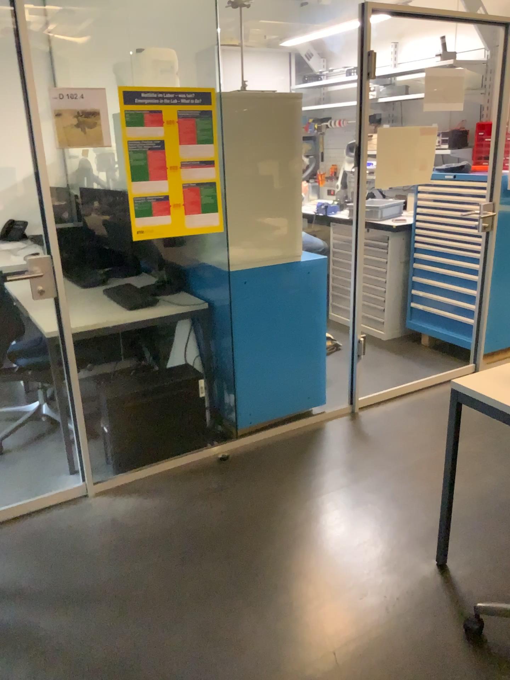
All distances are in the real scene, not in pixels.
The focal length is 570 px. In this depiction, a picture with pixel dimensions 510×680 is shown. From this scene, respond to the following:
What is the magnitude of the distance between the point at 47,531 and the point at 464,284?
9.60ft

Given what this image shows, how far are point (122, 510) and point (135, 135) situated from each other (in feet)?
5.16

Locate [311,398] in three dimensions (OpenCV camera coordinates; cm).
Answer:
(32, 37, 318)

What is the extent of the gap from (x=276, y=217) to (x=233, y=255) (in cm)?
28

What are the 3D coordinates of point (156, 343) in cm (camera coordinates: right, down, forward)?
(-69, 7, 406)

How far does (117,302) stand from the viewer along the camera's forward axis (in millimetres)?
2980

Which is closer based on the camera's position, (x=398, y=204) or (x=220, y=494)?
(x=220, y=494)

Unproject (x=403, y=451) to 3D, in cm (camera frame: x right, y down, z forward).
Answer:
(75, 60, 285)

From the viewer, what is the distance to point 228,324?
9.36 ft

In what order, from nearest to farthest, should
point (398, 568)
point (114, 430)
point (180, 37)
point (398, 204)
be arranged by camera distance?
point (398, 568) → point (180, 37) → point (114, 430) → point (398, 204)

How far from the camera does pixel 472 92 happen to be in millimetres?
4133

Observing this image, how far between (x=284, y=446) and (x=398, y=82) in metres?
3.04

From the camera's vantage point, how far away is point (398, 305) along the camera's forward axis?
172 inches

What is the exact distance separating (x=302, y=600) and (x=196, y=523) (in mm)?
596

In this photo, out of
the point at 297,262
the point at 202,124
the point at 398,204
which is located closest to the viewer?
the point at 202,124

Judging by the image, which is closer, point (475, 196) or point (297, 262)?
point (297, 262)

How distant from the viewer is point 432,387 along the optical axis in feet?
11.5

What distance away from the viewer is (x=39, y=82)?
2.07 m

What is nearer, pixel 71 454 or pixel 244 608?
pixel 244 608

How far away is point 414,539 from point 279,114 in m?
1.92

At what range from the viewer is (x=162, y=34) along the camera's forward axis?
2223mm

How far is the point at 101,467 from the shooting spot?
276 centimetres

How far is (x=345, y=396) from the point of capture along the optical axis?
3.44 m
